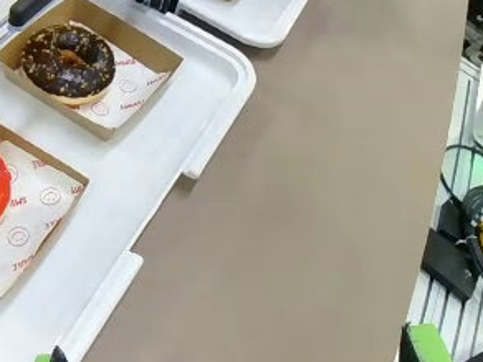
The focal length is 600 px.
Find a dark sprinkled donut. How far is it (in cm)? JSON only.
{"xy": [68, 60], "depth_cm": 56.2}
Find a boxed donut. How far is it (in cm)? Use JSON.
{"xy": [144, 66], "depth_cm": 61.4}
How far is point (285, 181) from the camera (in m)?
0.595
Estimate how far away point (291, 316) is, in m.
0.515
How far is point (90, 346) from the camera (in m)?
0.451
